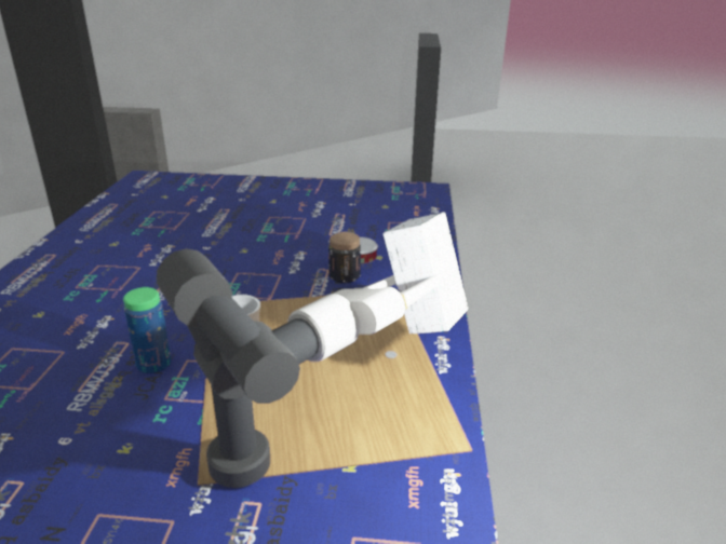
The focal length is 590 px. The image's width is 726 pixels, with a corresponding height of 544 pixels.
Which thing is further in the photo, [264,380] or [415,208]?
[415,208]

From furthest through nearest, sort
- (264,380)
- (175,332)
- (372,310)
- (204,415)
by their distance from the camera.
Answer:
(175,332) → (204,415) → (372,310) → (264,380)

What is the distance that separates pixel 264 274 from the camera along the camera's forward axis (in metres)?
1.335

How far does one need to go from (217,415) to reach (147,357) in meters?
0.290

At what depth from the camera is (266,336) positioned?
65.3 cm

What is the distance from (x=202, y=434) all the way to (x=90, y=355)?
320 millimetres

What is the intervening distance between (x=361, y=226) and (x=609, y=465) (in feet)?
3.532

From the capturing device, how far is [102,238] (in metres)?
1.494

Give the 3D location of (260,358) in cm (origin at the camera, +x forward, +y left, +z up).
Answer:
(61.8, 10.8, -9.2)

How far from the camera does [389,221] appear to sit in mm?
1614

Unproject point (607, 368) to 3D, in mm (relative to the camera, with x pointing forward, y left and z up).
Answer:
(2248, -932, -368)

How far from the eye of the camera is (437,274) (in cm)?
83.0

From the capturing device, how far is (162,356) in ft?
3.293

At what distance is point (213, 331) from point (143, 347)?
394mm

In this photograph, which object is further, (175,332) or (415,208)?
(415,208)

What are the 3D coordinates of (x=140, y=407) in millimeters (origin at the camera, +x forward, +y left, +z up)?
(937, 358, -218)

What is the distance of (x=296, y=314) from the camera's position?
2.323 ft

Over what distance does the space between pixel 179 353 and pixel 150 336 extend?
10.4cm

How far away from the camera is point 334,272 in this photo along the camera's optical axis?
1.294 meters

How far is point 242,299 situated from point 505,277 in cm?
202.9

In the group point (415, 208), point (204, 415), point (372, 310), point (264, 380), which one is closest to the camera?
point (264, 380)

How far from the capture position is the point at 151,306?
95.5 centimetres
